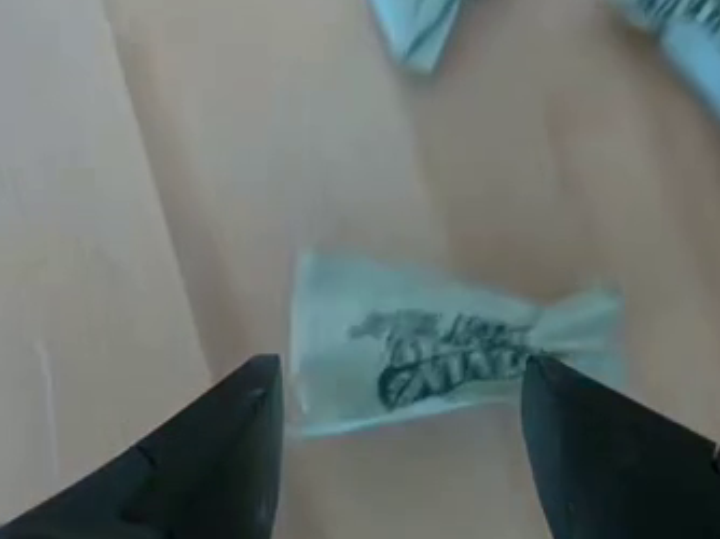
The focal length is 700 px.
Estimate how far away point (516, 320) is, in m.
0.117
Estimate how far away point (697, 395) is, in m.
0.133
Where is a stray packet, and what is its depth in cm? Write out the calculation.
Position in the image: (414, 343)
Endpoints: (292, 346), (619, 346)
Size in pixels = 619 - 292 = 327 px
Actual size: about 5.8 cm
Distance from the camera = focal length * actual size / size in pixels = 700 * 5.8 / 327 = 12.4 cm
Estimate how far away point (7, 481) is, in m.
0.113
